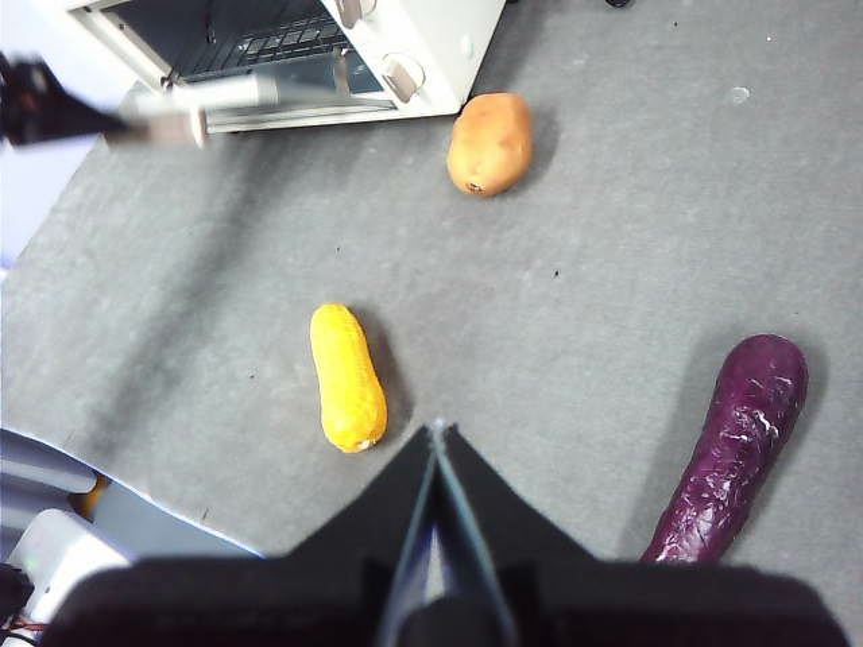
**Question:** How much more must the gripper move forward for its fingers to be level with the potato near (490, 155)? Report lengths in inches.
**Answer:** 13.9 in

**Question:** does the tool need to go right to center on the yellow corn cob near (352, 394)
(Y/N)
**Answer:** N

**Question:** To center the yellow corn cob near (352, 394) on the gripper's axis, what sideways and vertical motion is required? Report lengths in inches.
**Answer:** left by 2.4 in, down by 5.0 in

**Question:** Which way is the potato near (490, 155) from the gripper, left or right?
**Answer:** right

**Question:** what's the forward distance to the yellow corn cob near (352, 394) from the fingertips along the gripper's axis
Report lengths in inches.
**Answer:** 10.2 in

